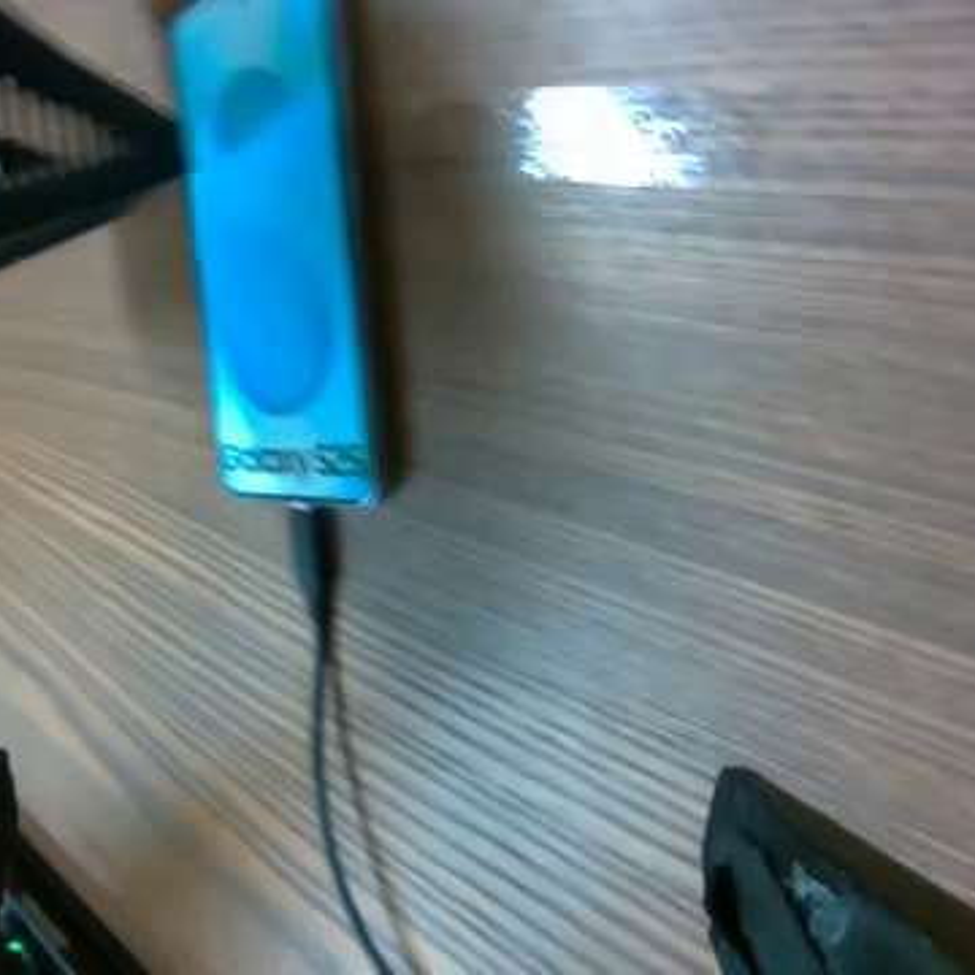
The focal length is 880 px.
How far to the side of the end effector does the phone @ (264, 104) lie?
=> left by 1.1 inches
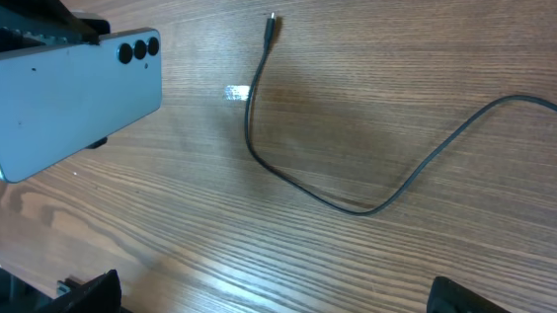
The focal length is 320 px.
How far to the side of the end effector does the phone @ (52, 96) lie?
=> left by 5.1 inches
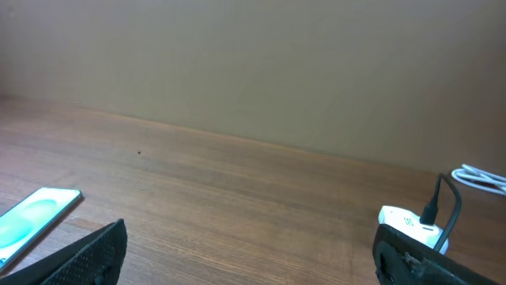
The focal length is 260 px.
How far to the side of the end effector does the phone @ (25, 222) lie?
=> left by 11.6 inches
